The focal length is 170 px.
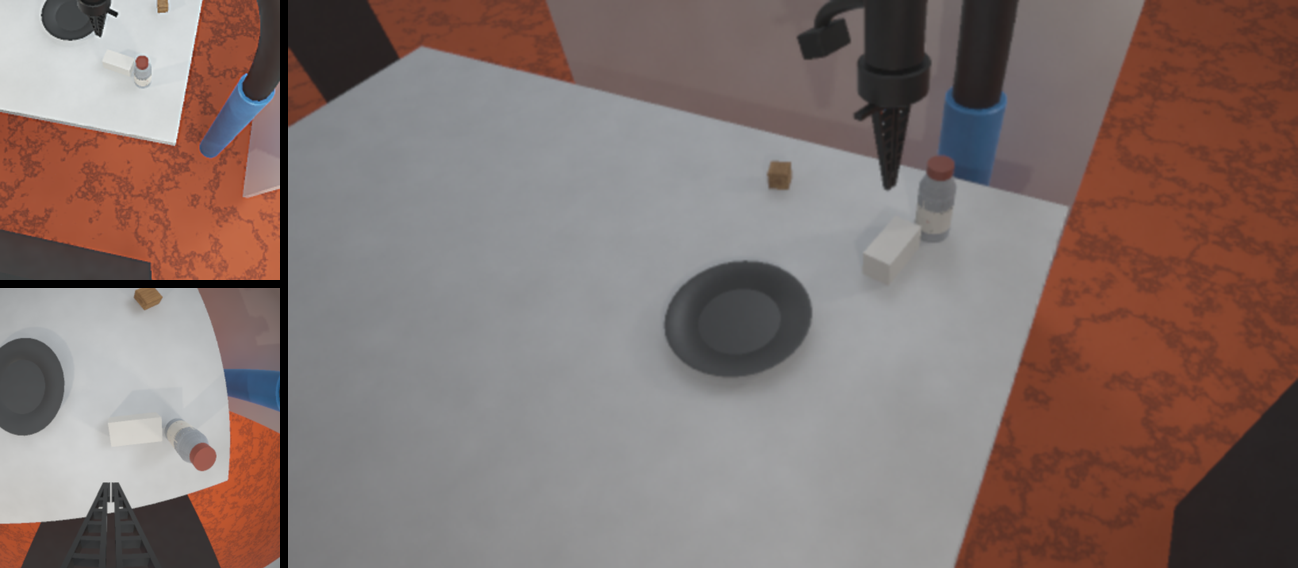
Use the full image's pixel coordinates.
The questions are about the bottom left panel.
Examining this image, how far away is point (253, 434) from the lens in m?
1.03

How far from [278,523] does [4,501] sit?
2980 mm

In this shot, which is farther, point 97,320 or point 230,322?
point 230,322

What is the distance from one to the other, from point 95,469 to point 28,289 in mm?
352

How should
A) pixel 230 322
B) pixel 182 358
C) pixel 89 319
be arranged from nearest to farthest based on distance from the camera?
pixel 89 319, pixel 182 358, pixel 230 322

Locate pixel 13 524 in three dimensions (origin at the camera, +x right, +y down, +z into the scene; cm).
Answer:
(-116.4, 89.2, 102.6)

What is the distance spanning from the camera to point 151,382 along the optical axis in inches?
9.77

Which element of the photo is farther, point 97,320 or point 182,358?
point 182,358

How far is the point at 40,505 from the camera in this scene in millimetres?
287

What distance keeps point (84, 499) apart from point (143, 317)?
0.34 m

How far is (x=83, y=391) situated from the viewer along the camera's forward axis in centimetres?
23.8

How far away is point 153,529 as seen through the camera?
601mm

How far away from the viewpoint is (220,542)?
140.3 centimetres

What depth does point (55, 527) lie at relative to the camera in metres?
0.68

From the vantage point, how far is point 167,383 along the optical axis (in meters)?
0.25

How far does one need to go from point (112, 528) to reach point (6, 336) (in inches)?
30.50

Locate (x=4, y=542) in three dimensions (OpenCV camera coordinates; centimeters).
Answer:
(-152.7, 131.3, 110.2)
